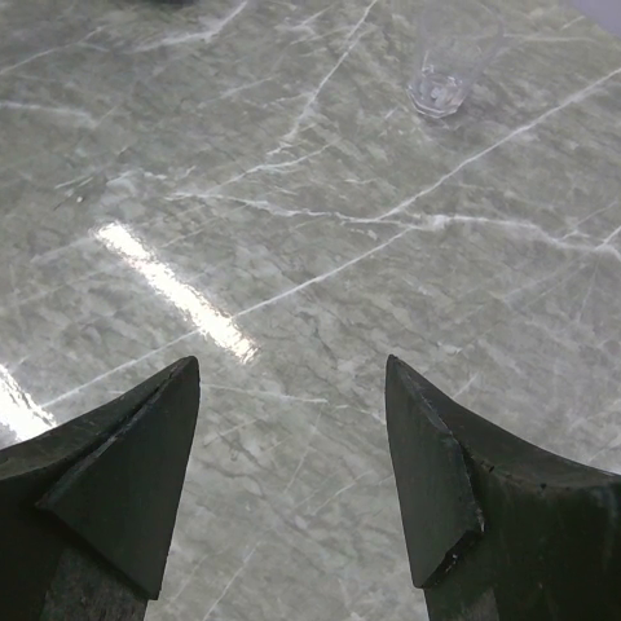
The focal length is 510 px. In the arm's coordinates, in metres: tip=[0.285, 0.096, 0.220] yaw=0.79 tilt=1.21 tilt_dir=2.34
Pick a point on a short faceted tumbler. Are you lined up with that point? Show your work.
Short faceted tumbler: pixel (459, 35)
Spot straight below the gripper: (288, 434)
Offset right in the image ≈ 0.151 m
Offset up in the image ≈ 0.356 m
Image right, in the arm's axes = (cos(yaw), sin(yaw)) = (cos(0.79), sin(0.79)) = (0.704, 0.710)
Image up, in the arm's axes = (-sin(yaw), cos(yaw)) = (-0.710, 0.704)
Move = offset right · image right + offset up · image up = 0.151 · (0.704, 0.710) + 0.356 · (-0.710, 0.704) = (-0.146, 0.358) m
New position = tip + move = (0.285, 0.096) + (-0.146, 0.358) = (0.139, 0.454) m
Distance to move = √((-0.146)² + 0.358²) = 0.387 m
Lined up (within 0.02 m)? 0.387 ≥ 0.02, so no
